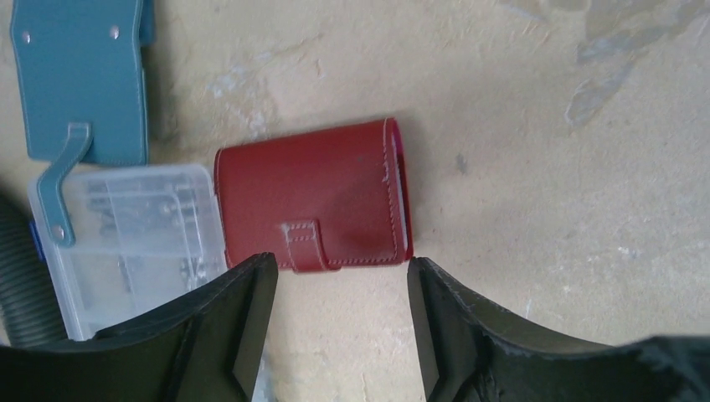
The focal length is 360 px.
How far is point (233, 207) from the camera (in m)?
0.197
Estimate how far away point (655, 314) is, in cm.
17.5
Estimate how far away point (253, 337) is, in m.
0.117
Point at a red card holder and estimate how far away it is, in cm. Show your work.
Pixel: (311, 186)
Edges: (305, 133), (319, 271)
Span in the image = √((319 − 305)² + (271 − 133)²) = 139 px
Actual span ≈ 7.2 cm
Distance from the camera = focal length × actual span ÷ span in the image = 360 × 7.2 ÷ 139 = 18.6 cm
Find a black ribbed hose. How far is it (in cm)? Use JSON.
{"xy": [28, 297], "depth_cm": 27.0}
